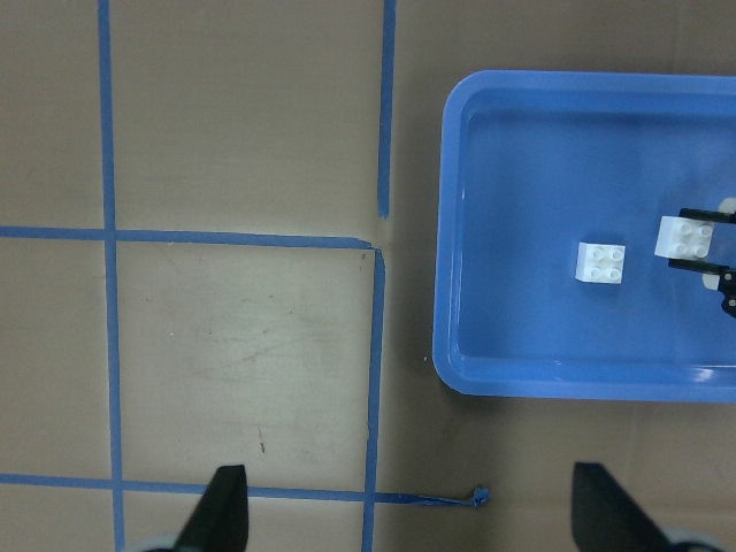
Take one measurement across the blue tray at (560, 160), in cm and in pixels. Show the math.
Real size ≈ 26.3 cm
Edge pixels: (584, 397), (592, 74)
Apparent size = √((592 − 584)² + (397 − 74)²) = 323 px
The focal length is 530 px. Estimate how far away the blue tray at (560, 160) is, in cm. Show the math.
Depth = focal length × real size / apparent size = 530 × 26.3 / 323 = 43.2 cm
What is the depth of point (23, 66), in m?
0.455
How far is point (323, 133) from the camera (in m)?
0.458
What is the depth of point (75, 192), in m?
0.469
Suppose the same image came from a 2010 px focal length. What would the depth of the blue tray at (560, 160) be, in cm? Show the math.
Depth = focal length × real size / apparent size = 2010 × 26.3 / 323 = 163.7 cm
